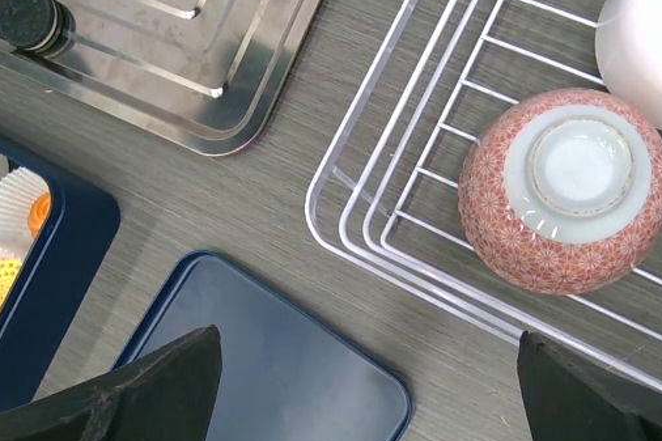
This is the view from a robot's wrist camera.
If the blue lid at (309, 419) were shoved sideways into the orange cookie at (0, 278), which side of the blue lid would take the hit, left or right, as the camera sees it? left
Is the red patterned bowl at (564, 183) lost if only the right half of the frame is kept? no
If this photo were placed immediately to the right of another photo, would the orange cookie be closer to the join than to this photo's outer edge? yes
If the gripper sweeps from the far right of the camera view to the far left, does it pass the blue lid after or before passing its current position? after
